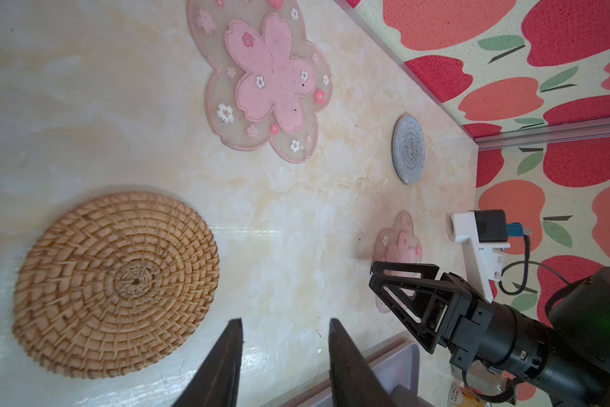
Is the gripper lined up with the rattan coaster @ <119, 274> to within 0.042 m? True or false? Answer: False.
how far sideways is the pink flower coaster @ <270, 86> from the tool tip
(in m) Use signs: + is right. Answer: -0.010
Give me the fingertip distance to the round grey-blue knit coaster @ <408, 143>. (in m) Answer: 0.363
